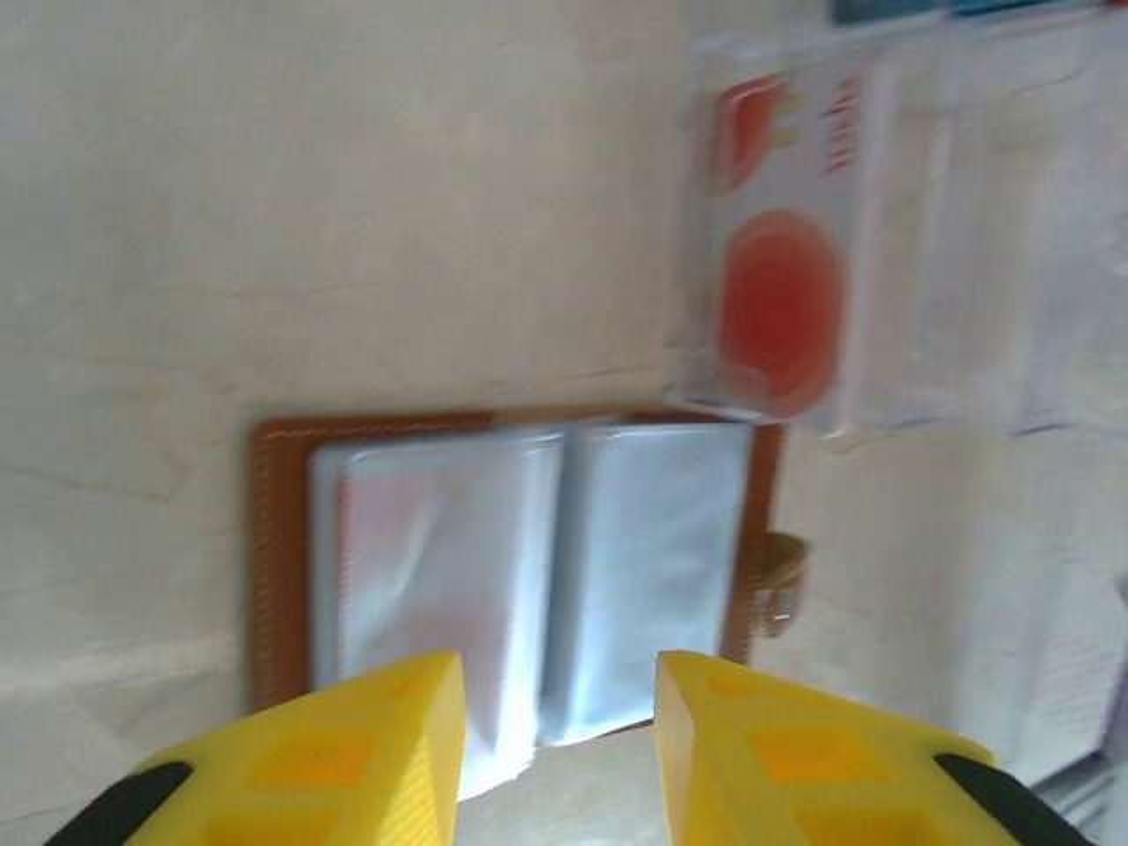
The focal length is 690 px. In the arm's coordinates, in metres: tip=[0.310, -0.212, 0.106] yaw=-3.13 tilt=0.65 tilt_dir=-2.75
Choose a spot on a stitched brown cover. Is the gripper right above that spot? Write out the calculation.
Stitched brown cover: pixel (284, 441)
Where the gripper would land: (357, 521)
Offset right in the picture ≈ -0.012 m
Offset up in the picture ≈ 0.018 m
Picture right, in the arm's axes = (cos(yaw), sin(yaw)) = (cos(-3.13), sin(-3.13)) = (-1.000, -0.012)
Picture up, in the arm's axes = (-sin(yaw), cos(yaw)) = (0.012, -1.000)
Move = offset right * picture right + offset up * picture up = -0.012 * (-1.000, -0.012) + 0.018 * (0.012, -1.000) = (0.012, -0.018) m
New position = tip + move = (0.310, -0.212) + (0.012, -0.018) = (0.322, -0.230) m
Distance to move = sqrt(0.012^2 + (-0.018)^2) = 0.022 m
Lined up (within 0.02 m)? 0.022 >= 0.02, so no
